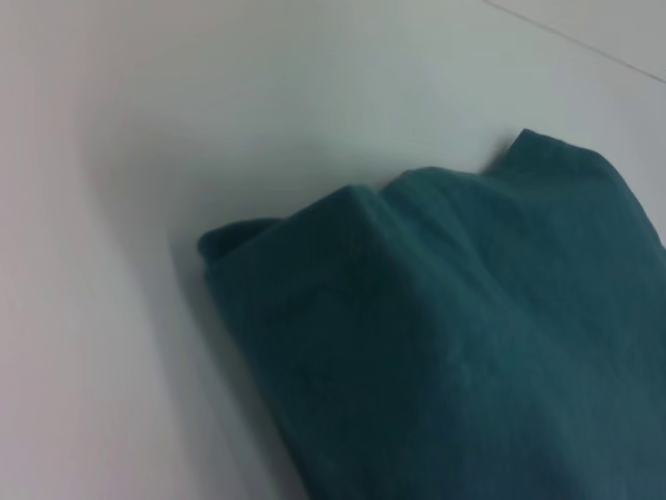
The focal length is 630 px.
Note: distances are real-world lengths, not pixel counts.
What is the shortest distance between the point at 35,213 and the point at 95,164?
0.97 inches

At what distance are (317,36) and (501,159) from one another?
12.3 cm

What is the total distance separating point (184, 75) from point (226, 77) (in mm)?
18

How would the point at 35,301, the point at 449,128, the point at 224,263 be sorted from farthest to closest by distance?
1. the point at 449,128
2. the point at 224,263
3. the point at 35,301

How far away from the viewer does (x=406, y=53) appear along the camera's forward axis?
317mm

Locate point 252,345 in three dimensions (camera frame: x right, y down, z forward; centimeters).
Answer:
(-2.3, 2.9, 19.8)

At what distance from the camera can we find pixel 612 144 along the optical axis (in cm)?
43.8

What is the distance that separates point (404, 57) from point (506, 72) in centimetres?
9.2

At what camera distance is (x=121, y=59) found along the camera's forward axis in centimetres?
21.0

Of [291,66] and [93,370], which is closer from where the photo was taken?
[93,370]

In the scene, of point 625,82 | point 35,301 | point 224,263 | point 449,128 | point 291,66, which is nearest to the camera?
point 35,301

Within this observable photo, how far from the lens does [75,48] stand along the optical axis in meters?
0.201

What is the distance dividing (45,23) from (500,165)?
227 millimetres

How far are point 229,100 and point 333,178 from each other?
0.051 metres

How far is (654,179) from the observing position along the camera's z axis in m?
0.462

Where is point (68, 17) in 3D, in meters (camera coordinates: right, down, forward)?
(-0.082, -0.075, 0.203)

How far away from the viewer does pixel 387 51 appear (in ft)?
1.007

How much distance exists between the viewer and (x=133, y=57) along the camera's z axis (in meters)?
0.213

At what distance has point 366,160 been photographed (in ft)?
0.885

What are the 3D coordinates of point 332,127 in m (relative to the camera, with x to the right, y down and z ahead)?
(0.003, -0.052, 0.264)

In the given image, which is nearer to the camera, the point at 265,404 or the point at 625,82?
the point at 265,404

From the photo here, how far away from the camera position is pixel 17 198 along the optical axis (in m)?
0.173

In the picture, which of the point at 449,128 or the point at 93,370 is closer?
the point at 93,370
